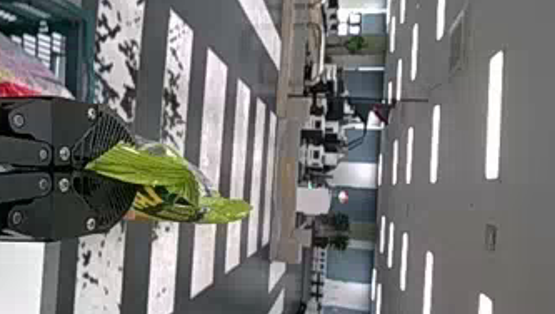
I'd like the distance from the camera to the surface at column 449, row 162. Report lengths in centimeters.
538.2 centimeters
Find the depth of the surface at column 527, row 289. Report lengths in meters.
2.939 meters
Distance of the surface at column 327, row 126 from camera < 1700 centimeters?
Yep
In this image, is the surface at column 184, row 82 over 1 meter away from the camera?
Yep
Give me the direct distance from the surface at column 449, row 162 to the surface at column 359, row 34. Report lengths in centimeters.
1066.3 centimeters
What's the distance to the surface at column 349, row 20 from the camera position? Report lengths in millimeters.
14892 millimeters
